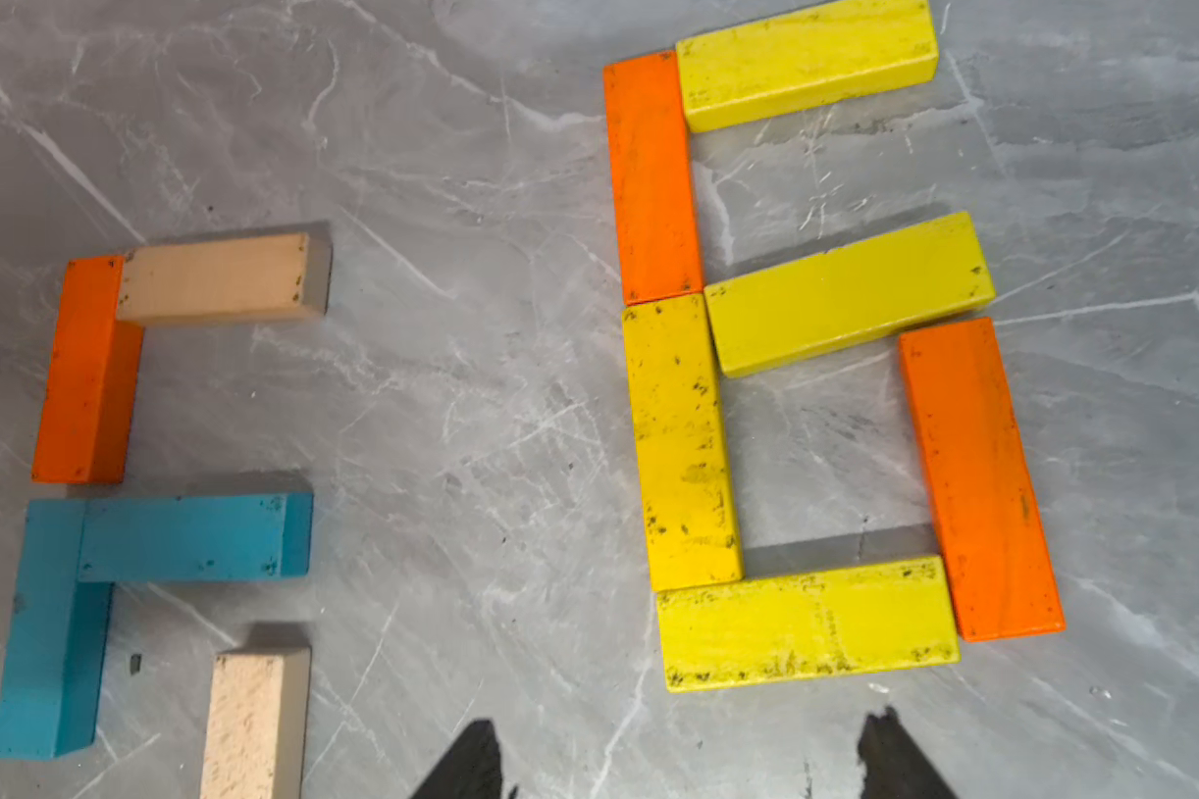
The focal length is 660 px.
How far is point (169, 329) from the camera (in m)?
0.287
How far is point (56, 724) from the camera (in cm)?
24.9
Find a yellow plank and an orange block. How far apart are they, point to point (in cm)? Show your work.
Yellow plank: at (858, 45), depth ≈ 23.2 cm
Orange block: at (989, 527), depth ≈ 19.8 cm
Difference across the image ≈ 15.4 cm
Depth difference = 23.2 − 19.8 = 3.4 cm
Total distance = √(difference across the image² + depth difference²) = √(15.4² + 3.4²) = 15.8 cm
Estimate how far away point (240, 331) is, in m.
0.280
